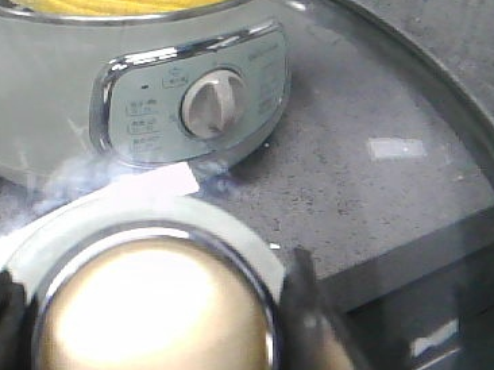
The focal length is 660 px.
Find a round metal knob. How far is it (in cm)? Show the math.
Location: (215, 99)
Edges: (186, 128), (242, 79)
Size in pixels = √((242 − 186)² + (128 − 79)²) = 74 px
Actual size ≈ 4.1 cm
Depth = focal length × actual size ÷ size in pixels = 660 × 4.1 ÷ 74 = 36.6 cm
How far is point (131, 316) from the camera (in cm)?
10.8
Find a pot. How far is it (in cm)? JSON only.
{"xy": [185, 83], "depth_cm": 35.2}
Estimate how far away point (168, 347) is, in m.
0.106
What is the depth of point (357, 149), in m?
0.462
